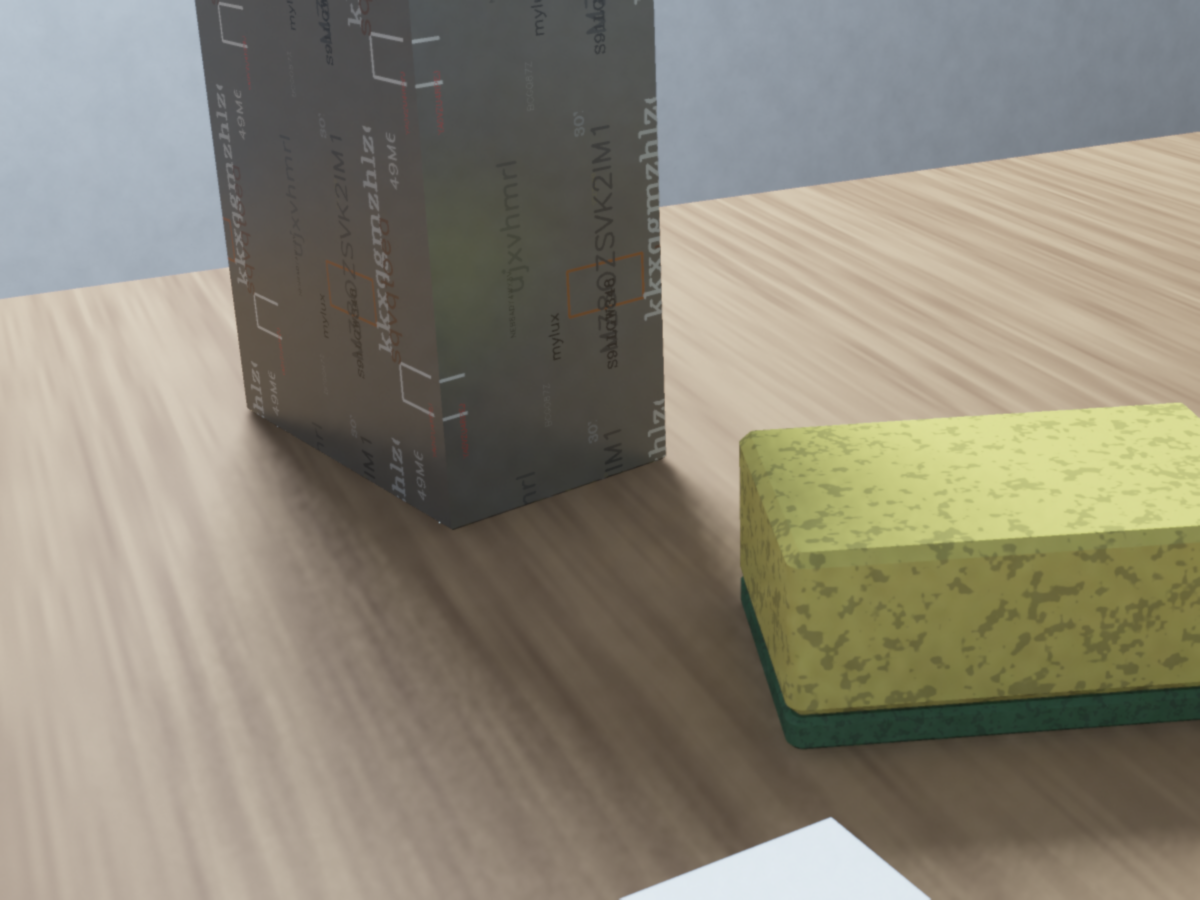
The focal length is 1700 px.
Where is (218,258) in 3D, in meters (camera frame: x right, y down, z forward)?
(-0.701, -0.352, 3.120)

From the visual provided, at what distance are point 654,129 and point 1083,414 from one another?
0.111m

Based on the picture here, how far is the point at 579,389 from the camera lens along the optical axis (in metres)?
0.371

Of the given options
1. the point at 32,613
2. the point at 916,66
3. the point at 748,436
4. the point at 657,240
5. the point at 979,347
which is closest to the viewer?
the point at 748,436

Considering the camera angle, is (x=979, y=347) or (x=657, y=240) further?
(x=979, y=347)

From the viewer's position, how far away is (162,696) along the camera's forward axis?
0.302 meters

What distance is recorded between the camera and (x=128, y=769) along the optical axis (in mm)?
281

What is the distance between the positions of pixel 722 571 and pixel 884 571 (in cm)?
7.6

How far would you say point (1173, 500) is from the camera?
0.278m

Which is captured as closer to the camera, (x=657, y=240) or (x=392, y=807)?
(x=392, y=807)

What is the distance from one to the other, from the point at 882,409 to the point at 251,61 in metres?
0.170

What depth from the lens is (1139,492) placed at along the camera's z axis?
28.1 cm

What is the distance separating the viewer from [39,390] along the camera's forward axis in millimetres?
454

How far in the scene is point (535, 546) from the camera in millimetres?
353

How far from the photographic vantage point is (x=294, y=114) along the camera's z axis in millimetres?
369

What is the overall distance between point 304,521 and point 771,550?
0.420 feet

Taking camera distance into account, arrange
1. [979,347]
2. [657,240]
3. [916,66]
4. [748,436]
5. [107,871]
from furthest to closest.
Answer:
[916,66], [979,347], [657,240], [748,436], [107,871]

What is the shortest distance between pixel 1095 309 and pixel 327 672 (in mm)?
269

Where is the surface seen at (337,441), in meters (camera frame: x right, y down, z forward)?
(-0.061, -0.002, 0.395)

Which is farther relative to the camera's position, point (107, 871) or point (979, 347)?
point (979, 347)

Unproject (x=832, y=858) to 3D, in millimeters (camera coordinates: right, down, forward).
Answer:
(26, 46, 193)

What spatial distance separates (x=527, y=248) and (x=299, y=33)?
6.7cm

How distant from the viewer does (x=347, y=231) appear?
1.192 ft
